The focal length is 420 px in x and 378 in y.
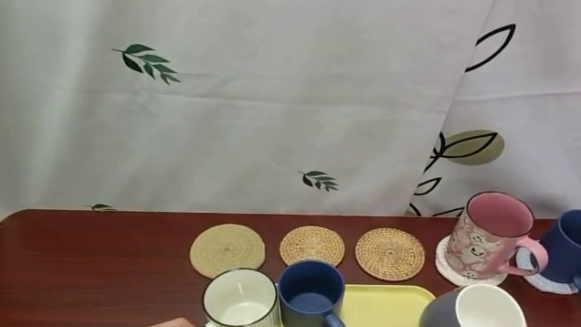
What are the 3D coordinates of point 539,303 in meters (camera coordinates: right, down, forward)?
(0.358, 0.220, 0.553)

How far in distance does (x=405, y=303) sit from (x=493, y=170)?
25.1 centimetres

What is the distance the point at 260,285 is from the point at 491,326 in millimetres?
257

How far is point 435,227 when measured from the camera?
67.5 centimetres

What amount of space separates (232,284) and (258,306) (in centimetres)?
7.2

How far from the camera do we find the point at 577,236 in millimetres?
539

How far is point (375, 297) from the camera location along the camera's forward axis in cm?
55.1

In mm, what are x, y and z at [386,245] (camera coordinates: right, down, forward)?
(148, 138, 628)

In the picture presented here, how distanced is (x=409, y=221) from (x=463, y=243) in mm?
161

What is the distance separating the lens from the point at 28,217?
2.259ft

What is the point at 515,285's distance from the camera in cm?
56.5

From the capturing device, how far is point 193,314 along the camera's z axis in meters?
0.55

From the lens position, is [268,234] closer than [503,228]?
No

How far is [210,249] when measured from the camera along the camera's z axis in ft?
2.04

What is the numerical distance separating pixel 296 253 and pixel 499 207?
0.29 m

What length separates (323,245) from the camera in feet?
2.07

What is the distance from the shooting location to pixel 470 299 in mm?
397

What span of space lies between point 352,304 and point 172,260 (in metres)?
0.27

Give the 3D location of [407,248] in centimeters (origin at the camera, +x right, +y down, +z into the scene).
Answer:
(18.0, 14.3, 62.2)
